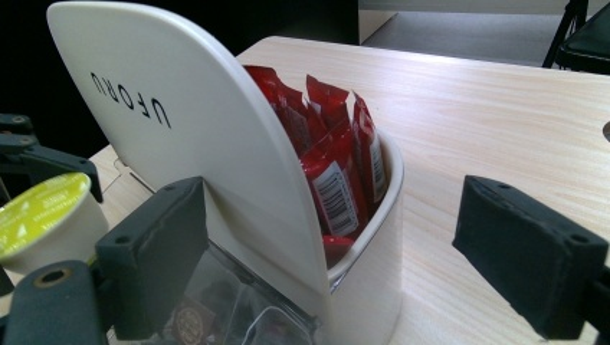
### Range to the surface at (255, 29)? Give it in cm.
100.8 centimeters

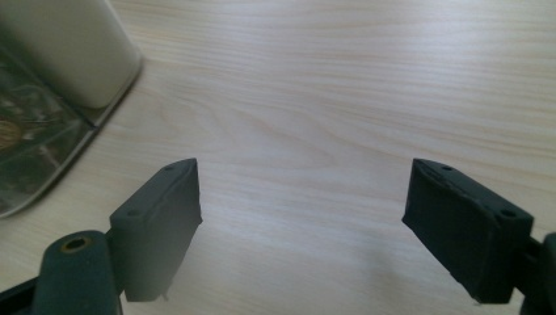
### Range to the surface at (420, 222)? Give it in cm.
9.0 centimeters

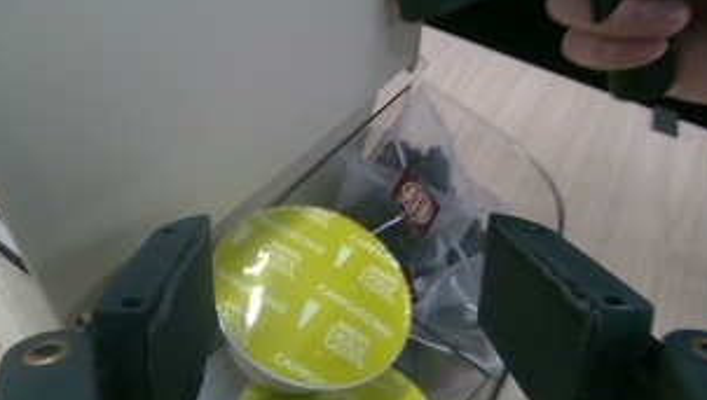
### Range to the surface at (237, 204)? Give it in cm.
13.3 centimeters

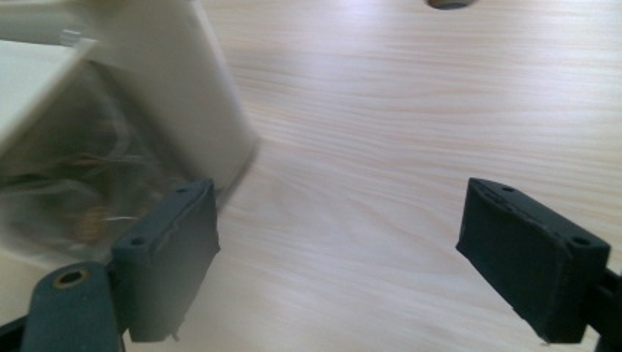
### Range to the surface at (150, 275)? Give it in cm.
6.5 centimeters

